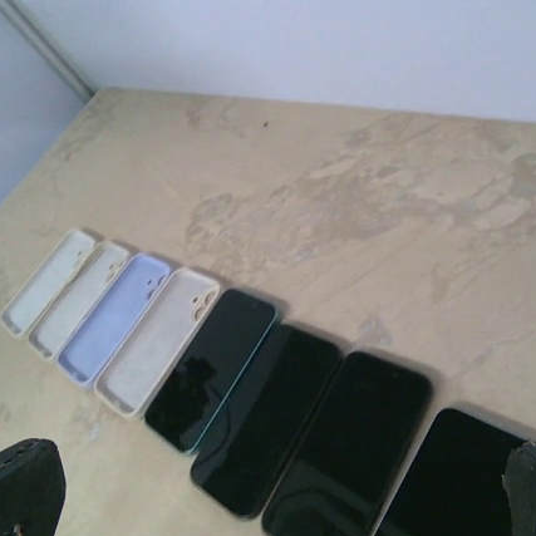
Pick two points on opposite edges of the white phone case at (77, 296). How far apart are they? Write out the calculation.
True span ≈ 15.5 cm
Edge pixels: (37, 350), (118, 245)
Span in the image = √((118 − 37)² + (350 − 245)²) = 133 px
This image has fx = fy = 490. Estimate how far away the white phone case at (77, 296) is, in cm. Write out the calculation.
Depth = focal length × true span / span in the image = 490 × 15.5 / 133 = 57.1 cm
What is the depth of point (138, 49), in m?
0.70
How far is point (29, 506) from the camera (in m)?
0.08
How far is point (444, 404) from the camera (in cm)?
33.1
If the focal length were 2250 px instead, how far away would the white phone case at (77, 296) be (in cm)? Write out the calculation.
Depth = focal length × true span / span in the image = 2250 × 15.5 / 133 = 262.2 cm
